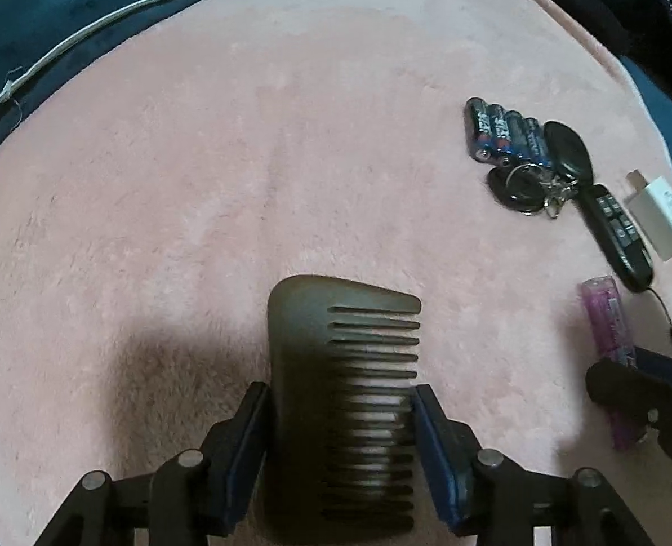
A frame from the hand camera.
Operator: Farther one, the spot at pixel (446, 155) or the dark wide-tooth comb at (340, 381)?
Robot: the spot at pixel (446, 155)
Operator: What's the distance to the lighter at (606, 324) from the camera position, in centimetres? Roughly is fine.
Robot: 12 cm
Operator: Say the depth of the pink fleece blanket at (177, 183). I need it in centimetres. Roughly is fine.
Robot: 14 cm
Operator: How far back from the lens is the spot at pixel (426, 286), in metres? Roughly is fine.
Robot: 0.13 m
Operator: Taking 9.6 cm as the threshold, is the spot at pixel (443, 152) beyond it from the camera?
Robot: yep
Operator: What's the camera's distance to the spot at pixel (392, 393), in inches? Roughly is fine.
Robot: 4 in
